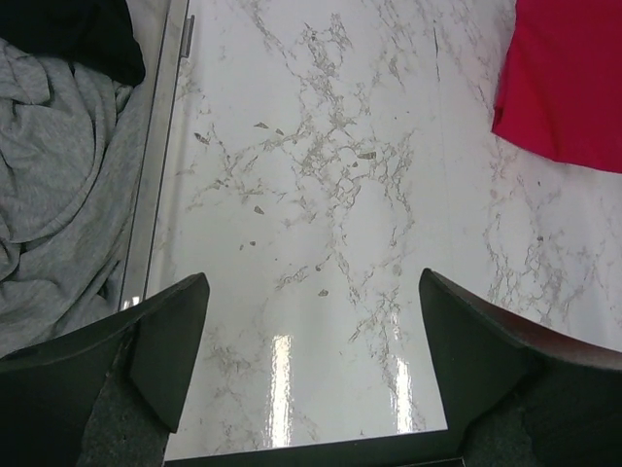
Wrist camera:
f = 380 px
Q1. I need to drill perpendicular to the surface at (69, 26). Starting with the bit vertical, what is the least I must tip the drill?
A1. roughly 23 degrees

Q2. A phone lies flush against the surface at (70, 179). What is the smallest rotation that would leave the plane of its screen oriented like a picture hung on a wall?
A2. roughly 81 degrees

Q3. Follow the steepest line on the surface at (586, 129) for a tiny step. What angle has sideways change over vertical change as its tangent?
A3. roughly 14 degrees

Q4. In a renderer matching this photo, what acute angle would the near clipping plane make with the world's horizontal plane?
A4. roughly 25 degrees

